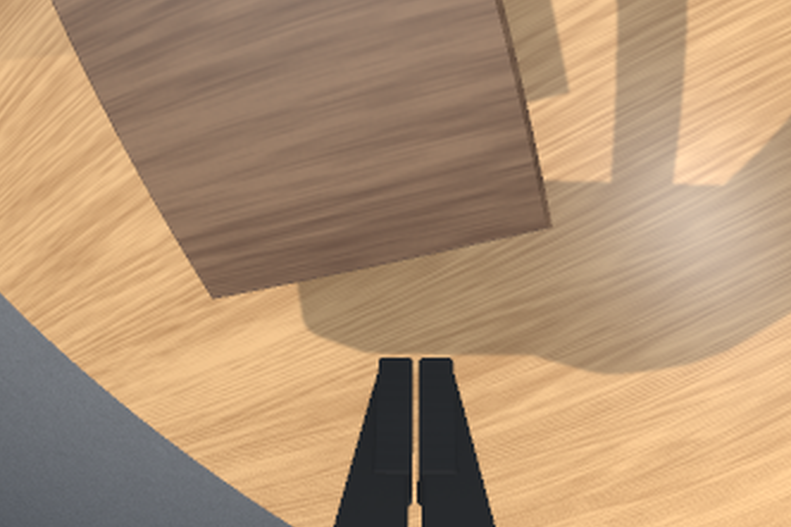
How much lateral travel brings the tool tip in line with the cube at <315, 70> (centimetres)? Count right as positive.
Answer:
-1.1
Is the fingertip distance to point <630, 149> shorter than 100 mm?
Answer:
yes
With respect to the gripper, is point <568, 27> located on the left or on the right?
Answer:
right
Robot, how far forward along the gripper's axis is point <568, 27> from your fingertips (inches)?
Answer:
1.8
